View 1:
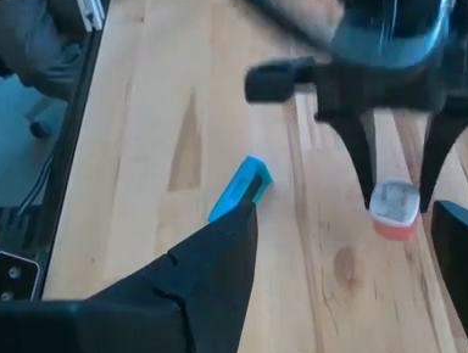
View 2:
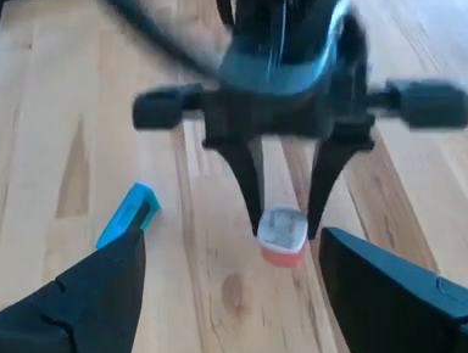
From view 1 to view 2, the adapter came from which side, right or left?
right

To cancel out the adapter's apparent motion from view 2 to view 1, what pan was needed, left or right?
right

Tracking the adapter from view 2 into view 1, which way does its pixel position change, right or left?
right

